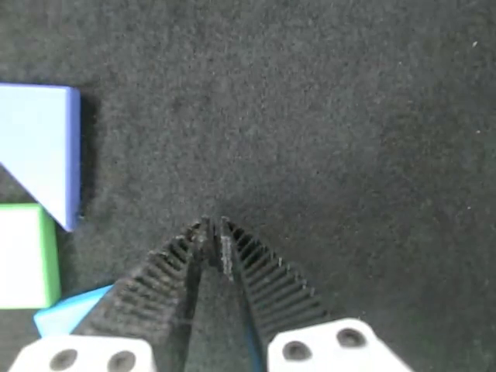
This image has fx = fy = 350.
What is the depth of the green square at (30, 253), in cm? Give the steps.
Real size: about 3.6 cm
Edges: (30, 203), (30, 308)
Size in the image = 308 - 203 = 105 px
Distance = focal length * real size / size in the image = 350 * 3.6 / 105 = 12.0 cm
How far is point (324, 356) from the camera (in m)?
0.072
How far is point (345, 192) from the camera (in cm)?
12.8
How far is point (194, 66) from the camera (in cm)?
12.2
